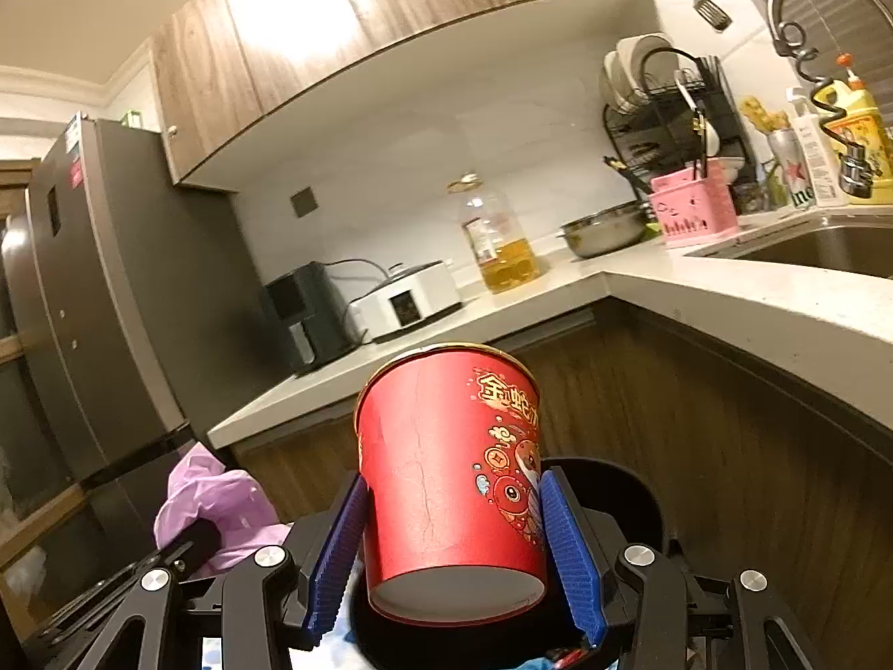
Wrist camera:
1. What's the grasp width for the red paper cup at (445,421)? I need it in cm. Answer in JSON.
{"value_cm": 5.0}
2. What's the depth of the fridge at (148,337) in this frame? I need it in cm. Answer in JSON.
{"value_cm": 77.7}
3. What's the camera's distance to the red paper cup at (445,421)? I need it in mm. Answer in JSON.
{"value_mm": 122}
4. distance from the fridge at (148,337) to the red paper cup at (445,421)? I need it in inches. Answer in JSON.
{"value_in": 38.9}
